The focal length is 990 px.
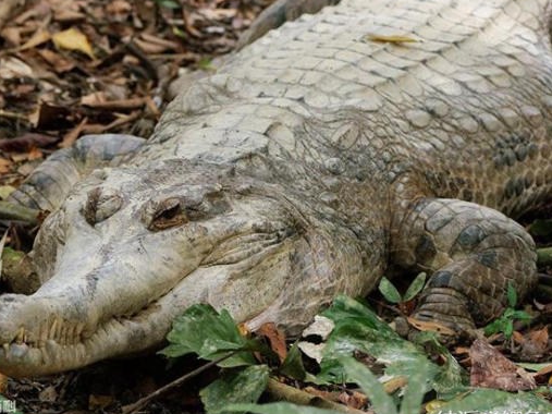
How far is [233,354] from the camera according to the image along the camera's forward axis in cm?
293

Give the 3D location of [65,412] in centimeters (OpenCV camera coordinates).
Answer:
(-63, 62, 298)

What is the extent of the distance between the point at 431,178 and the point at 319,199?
0.66m

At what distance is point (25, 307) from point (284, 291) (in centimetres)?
103

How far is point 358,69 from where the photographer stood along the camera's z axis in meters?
4.26

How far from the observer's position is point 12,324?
2.52 metres

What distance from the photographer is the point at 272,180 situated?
3590mm

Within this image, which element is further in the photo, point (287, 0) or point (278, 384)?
point (287, 0)

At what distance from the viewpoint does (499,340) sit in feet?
11.6

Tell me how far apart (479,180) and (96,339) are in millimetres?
2078

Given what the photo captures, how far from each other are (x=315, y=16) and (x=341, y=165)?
1.42 metres

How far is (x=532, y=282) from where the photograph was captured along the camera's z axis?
3825 mm

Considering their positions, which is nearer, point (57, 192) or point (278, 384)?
point (278, 384)

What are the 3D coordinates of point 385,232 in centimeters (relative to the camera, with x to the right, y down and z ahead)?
(43, 10, 393)

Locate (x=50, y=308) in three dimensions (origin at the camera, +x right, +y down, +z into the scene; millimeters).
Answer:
(-591, 267, 2588)

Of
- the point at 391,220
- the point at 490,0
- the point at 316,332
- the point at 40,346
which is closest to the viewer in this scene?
the point at 40,346

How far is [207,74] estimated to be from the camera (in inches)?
215

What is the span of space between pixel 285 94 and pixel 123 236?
1.30 m

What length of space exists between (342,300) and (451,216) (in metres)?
0.92

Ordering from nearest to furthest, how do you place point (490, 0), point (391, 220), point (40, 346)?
point (40, 346) → point (391, 220) → point (490, 0)

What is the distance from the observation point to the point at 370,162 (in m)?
3.93

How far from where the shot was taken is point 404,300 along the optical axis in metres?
3.50

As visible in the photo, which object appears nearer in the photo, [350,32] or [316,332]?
[316,332]
